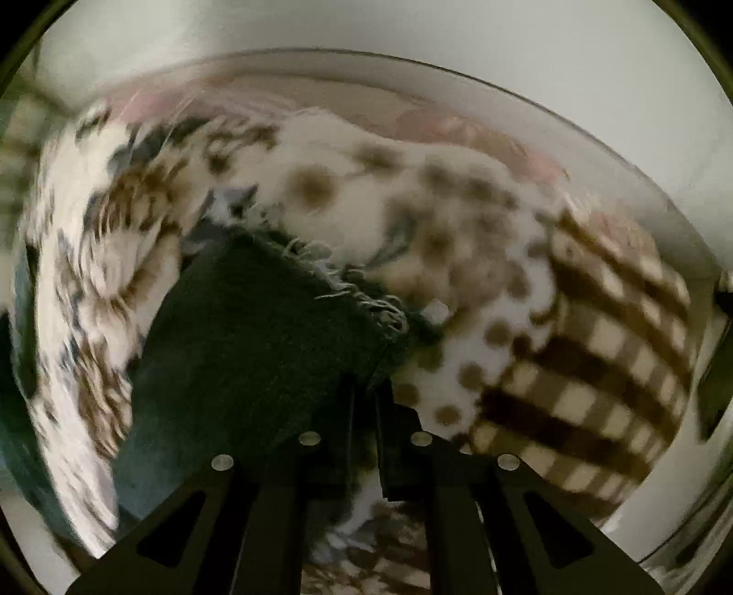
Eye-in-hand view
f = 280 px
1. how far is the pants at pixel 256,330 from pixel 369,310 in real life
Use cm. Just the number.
5.0
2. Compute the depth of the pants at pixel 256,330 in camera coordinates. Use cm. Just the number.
11.6
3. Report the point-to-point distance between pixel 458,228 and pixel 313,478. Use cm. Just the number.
11.5
